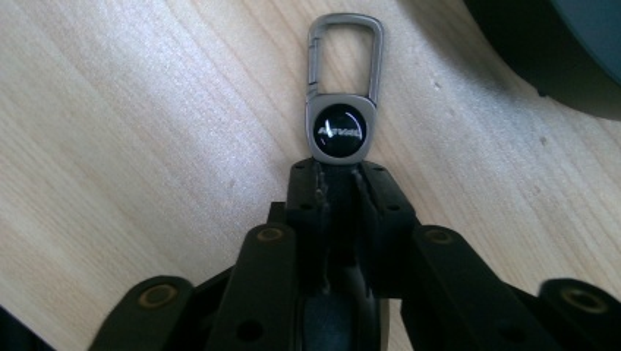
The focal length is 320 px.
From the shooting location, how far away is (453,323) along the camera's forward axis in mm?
52

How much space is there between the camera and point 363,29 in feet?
0.304

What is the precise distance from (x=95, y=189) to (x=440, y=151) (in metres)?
0.116

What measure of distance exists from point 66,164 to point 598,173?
0.177 meters

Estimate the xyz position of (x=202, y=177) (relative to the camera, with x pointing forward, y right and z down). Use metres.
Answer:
(0.107, -0.036, 0.001)

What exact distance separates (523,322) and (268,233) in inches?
1.93

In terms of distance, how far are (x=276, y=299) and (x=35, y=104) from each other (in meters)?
0.103

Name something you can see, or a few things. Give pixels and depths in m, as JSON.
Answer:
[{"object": "key fob", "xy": [340, 132], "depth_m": 0.082}]

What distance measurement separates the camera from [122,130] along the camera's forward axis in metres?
0.102

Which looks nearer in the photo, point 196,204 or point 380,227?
point 380,227

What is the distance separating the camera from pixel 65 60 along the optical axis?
0.316ft

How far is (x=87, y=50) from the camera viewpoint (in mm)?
95

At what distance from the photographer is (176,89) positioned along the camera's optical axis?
0.323 feet

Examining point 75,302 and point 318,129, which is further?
point 75,302

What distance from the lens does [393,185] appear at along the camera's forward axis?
0.080 meters

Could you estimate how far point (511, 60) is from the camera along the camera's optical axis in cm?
9.0

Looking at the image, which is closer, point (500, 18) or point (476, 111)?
point (500, 18)

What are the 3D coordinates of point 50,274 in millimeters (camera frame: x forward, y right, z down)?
(119, -97, 37)
